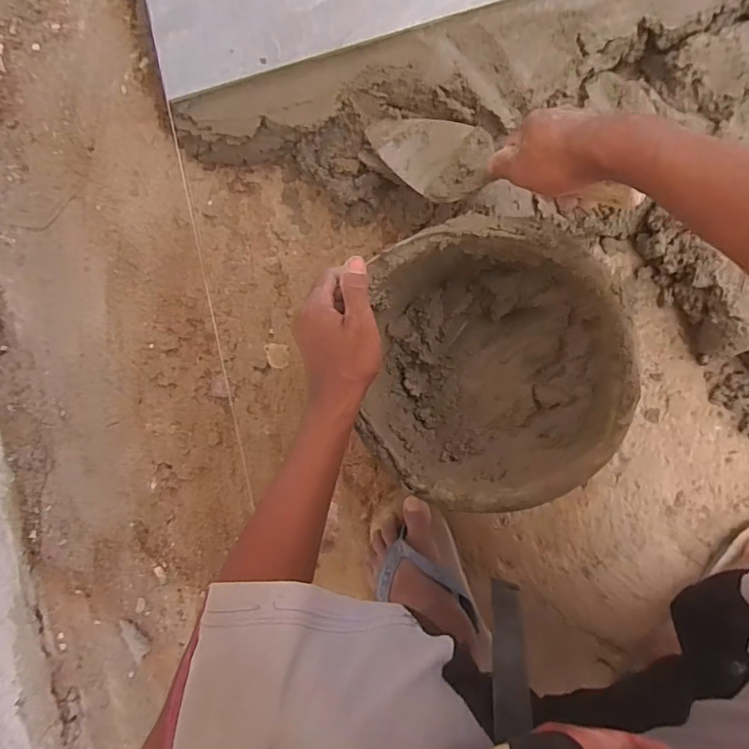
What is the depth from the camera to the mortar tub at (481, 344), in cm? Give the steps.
Edge pixels: (497, 217), (497, 512)
Actual size across the view ≈ 27.8 cm
Size in the image = 512 − 217 = 295 px
Focal length ≈ 520 px
Distance = focal length × actual size / size in the image = 520 × 27.8 / 295 = 49.0 cm
